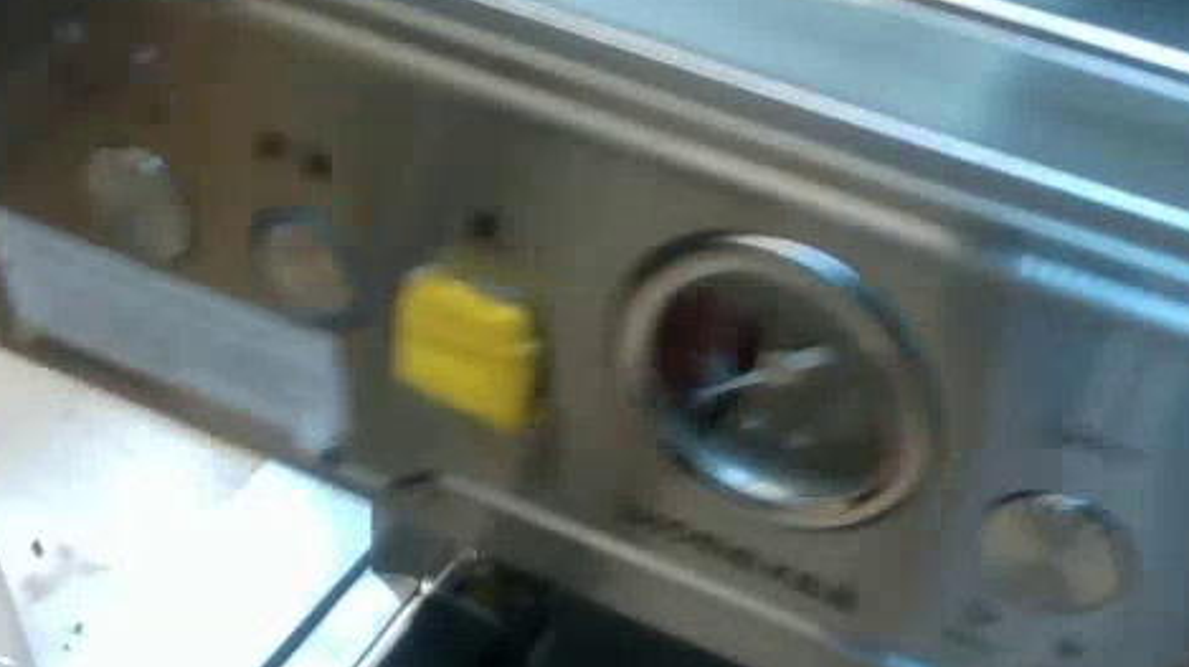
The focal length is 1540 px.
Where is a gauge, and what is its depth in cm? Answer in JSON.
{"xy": [777, 376], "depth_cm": 20.9}
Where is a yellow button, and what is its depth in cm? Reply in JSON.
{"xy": [467, 346], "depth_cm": 22.2}
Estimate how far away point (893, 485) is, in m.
0.210
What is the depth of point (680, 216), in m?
0.196
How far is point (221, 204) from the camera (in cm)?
22.7
